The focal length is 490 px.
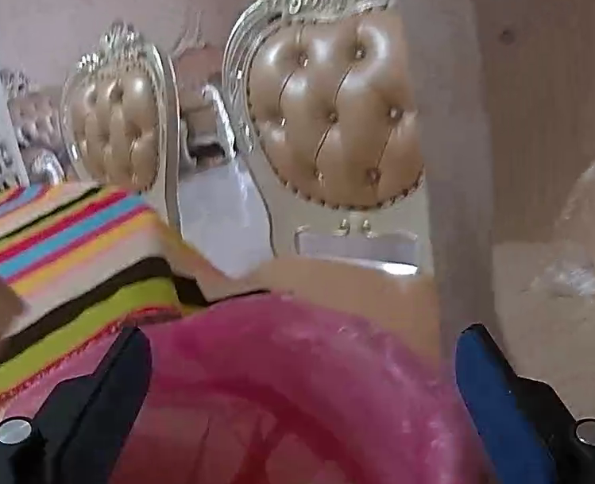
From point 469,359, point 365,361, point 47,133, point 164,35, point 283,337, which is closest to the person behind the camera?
point 469,359

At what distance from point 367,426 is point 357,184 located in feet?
2.338

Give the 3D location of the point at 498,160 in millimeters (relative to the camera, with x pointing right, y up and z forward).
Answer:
(126, 50, 286)

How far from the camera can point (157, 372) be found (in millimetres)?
272

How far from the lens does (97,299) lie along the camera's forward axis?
0.410m

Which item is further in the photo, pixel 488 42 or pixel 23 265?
pixel 23 265

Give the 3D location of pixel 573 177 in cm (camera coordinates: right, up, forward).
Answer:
(16.5, 3.6, 25.7)

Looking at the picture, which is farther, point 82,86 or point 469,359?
point 82,86

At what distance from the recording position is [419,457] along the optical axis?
0.197 metres

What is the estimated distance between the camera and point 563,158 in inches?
10.12

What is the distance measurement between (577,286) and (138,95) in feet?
4.301

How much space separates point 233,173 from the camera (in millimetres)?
3758

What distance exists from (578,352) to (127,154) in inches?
53.02

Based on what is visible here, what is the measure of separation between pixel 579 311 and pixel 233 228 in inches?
117.04

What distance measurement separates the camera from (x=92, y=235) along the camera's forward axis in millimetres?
584

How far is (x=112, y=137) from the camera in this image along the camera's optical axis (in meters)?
1.371

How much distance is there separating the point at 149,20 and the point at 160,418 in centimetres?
469.1

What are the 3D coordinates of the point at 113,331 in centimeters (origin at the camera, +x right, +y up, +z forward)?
(-14.1, -7.0, 35.6)

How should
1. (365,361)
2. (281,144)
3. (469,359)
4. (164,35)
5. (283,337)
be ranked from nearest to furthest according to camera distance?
(469,359)
(365,361)
(283,337)
(281,144)
(164,35)

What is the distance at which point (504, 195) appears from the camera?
293 millimetres

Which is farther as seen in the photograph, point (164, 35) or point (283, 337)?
point (164, 35)

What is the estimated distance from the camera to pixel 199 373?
282 millimetres
